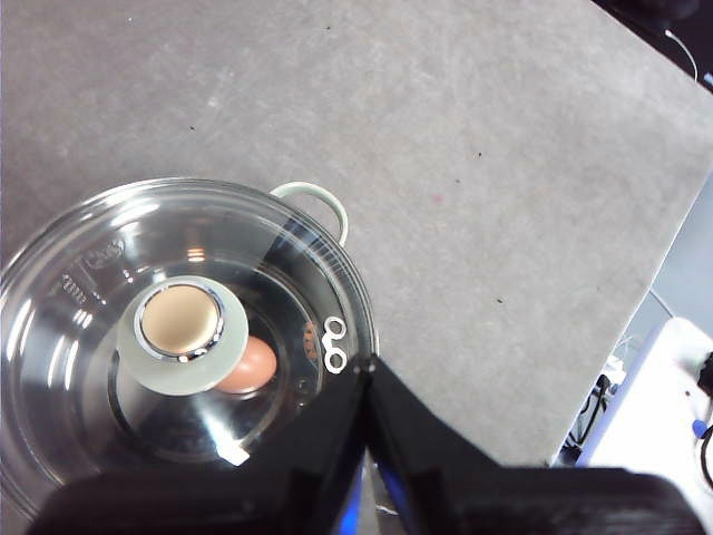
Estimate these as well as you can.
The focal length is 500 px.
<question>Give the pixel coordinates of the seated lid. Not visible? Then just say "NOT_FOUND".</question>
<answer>[179, 357]</answer>
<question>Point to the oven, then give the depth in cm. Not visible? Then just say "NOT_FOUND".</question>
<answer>NOT_FOUND</answer>
